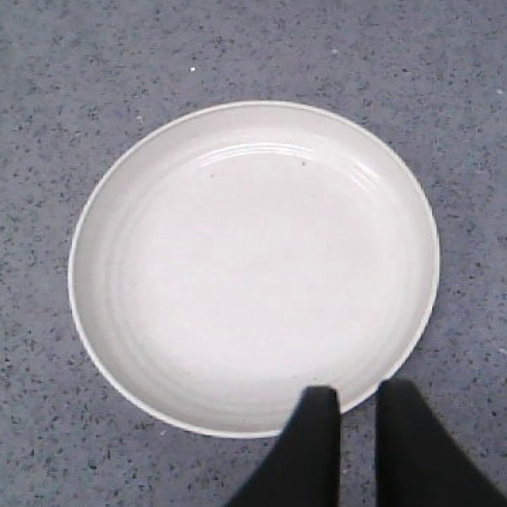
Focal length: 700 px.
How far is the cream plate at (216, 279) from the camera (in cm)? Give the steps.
Real size ≈ 19.3 cm
Endpoints: (76, 326), (430, 208)
Size in pixels = √((430 − 76)² + (326 − 208)²) = 373 px
Depth = focal length × real size / size in pixels = 700 × 19.3 / 373 = 36.2 cm
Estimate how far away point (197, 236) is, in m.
0.395
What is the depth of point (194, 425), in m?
0.336
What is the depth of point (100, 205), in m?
0.383
